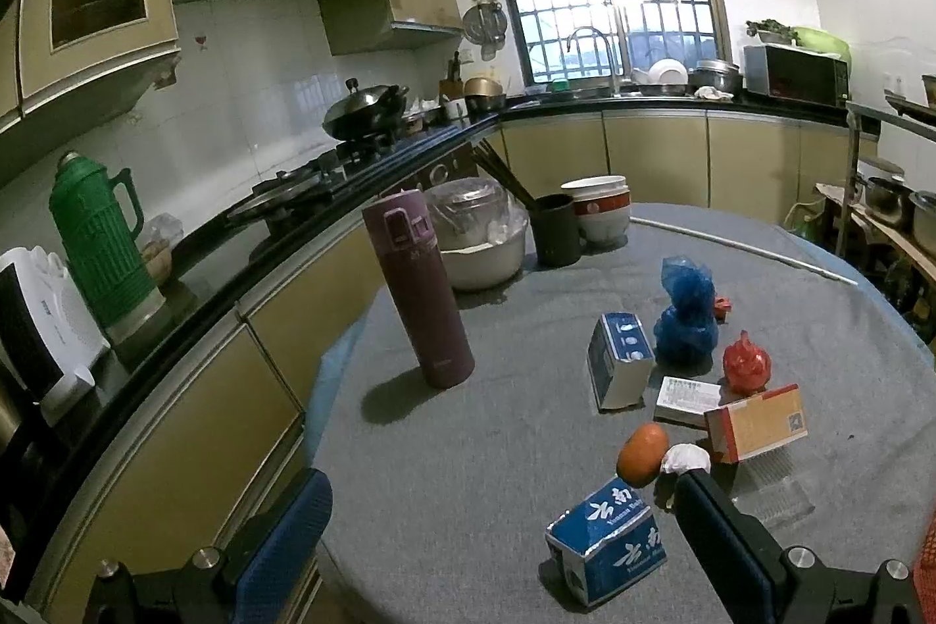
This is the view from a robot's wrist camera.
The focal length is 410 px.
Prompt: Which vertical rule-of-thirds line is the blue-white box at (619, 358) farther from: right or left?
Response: left

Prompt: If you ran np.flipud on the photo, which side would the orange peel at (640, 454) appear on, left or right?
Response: right

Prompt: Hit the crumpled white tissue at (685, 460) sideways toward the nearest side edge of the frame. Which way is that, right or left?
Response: right

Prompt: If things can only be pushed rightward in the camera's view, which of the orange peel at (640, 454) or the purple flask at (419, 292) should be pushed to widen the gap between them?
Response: the orange peel

